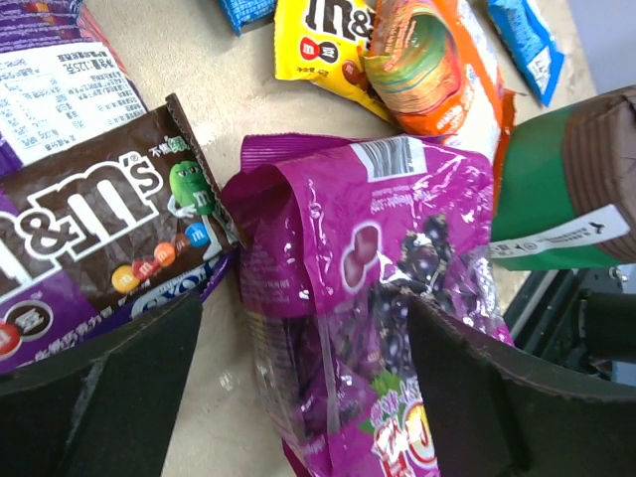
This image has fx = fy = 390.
Question: right or left: to end up in the horizontal centre of the frame, which way does the brown lid at x=603, y=159 move? Return JSON.
Answer: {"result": "left"}

Question: Is the large glossy purple candy bag at x=397, y=299 placed to the left of the hand? Return JSON.
Answer: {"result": false}

Question: Getting the large glossy purple candy bag at x=397, y=299 to the dark brown-and-purple glossy candy packet at x=100, y=209 means moving it which way on screen, right or left? Return JSON.
Answer: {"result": "left"}

Question: If someone dragged the large glossy purple candy bag at x=397, y=299 to the dark brown-and-purple glossy candy packet at x=100, y=209, would that drag bring the object closer to the camera or farther from it? Return JSON.
Answer: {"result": "closer"}

